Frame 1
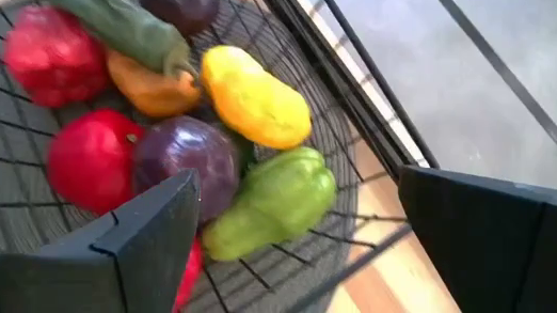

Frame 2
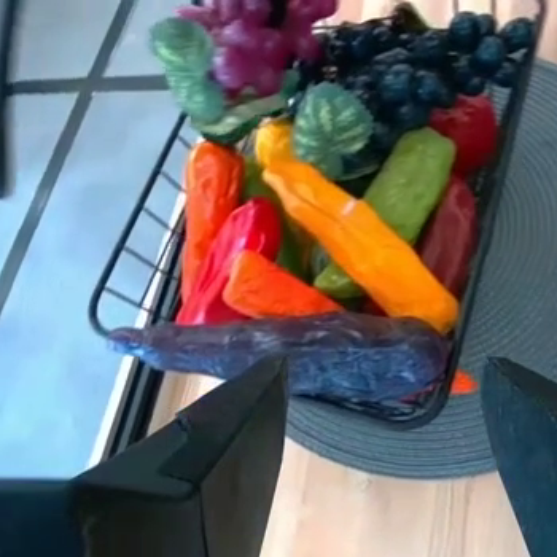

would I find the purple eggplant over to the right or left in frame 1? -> left
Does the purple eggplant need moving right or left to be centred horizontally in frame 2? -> left
